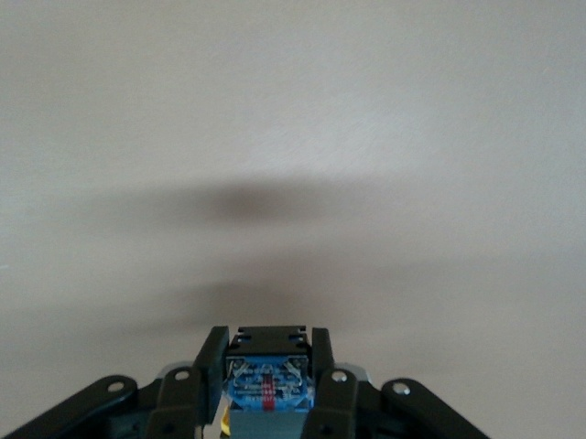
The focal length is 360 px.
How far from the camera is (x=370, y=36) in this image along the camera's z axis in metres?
0.23

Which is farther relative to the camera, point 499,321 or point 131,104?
point 499,321

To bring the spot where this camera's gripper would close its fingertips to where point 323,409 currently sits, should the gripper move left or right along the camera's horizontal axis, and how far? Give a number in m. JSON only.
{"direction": "right", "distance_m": 0.018}

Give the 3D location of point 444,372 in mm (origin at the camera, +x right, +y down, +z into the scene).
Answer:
(112, 115, 265)

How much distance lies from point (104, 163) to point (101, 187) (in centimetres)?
1.7

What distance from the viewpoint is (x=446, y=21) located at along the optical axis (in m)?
0.23

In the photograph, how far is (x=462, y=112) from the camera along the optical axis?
0.792ft

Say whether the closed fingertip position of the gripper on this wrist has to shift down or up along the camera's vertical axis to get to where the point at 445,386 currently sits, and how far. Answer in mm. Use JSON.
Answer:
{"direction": "down", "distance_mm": 66}

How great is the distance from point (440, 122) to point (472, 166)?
0.04 m

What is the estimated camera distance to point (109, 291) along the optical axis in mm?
252

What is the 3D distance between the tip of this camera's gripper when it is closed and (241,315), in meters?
0.10

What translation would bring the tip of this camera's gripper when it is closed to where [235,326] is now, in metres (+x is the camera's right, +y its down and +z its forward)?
(-0.032, 0.017, 0.093)

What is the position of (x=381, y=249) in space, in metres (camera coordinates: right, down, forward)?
(0.061, 0.020, 0.252)

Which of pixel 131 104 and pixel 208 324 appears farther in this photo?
pixel 208 324

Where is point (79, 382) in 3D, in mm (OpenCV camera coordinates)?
(-160, 120, 260)

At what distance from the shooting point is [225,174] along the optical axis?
24.3 cm

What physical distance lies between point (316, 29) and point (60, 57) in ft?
0.56

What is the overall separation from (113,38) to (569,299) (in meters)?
0.37

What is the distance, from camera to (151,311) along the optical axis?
254 mm

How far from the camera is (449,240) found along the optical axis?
0.25 metres

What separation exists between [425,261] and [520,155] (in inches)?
3.91

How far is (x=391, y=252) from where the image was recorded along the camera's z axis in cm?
25.3

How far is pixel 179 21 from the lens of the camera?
0.23m

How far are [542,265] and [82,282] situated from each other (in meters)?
0.33
